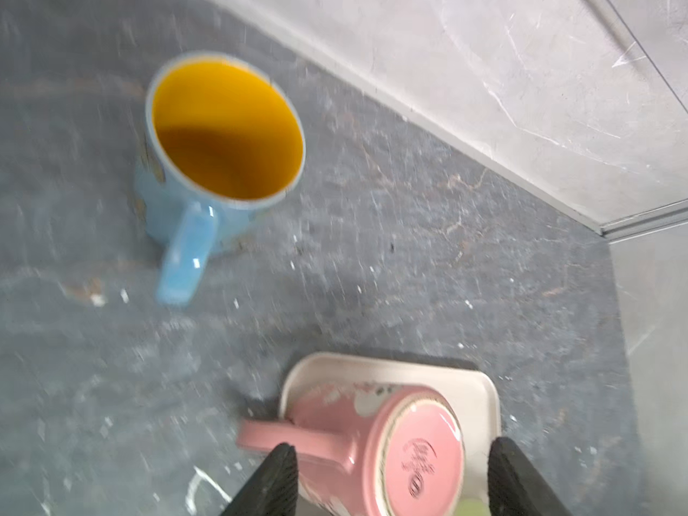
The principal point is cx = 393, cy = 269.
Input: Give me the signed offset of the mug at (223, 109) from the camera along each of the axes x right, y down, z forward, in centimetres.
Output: [-11.1, -8.9, 23.6]
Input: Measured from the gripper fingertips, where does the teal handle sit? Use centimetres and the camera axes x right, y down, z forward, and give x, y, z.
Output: [-10.6, -5.6, 9.6]
